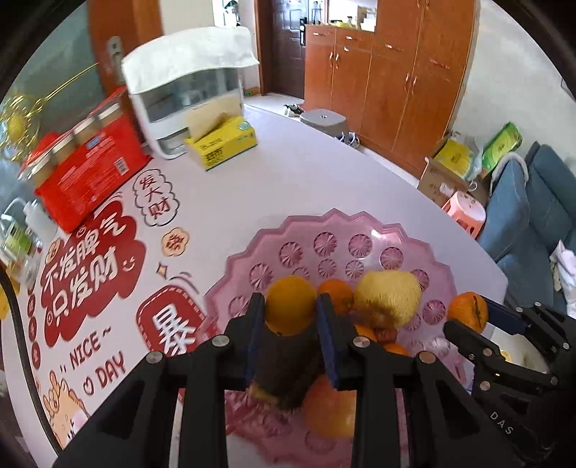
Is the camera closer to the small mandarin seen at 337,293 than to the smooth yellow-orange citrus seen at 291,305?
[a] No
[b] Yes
a

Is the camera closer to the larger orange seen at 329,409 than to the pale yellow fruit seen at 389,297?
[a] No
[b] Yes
b

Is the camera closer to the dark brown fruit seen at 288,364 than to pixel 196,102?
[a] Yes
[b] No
a

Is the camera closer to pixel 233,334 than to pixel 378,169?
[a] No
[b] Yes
b

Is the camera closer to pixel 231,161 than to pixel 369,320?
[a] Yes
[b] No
b

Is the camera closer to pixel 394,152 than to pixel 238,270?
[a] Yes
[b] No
b

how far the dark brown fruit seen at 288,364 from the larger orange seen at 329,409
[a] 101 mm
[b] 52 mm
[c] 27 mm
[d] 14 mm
b

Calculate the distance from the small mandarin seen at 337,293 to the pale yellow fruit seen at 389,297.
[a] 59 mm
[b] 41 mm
a

